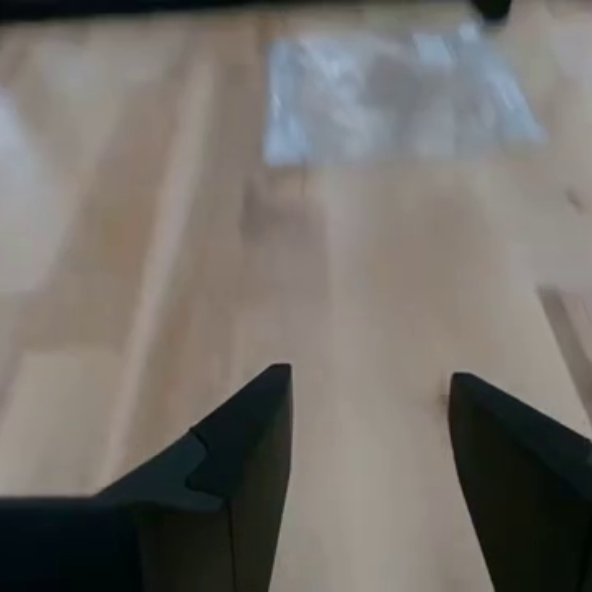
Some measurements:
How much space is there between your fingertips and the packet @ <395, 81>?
The straight-line distance between the gripper tips and the packet @ <395, 81> is 297 millimetres.
